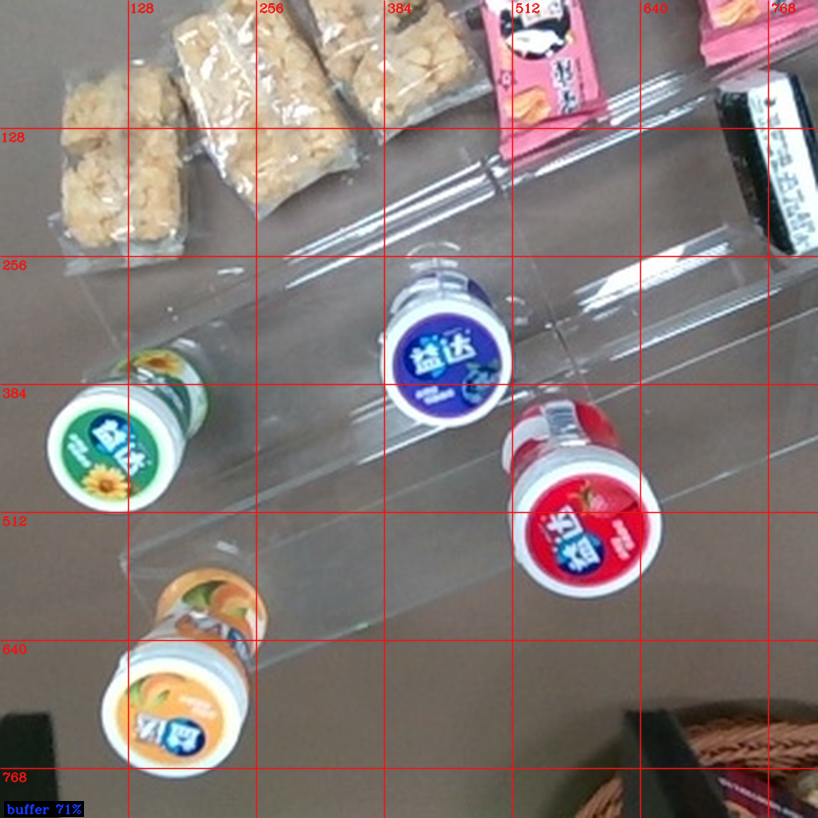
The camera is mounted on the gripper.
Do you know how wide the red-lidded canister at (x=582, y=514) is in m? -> About 0.052 m.
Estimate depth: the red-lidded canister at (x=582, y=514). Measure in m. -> About 0.348 m.
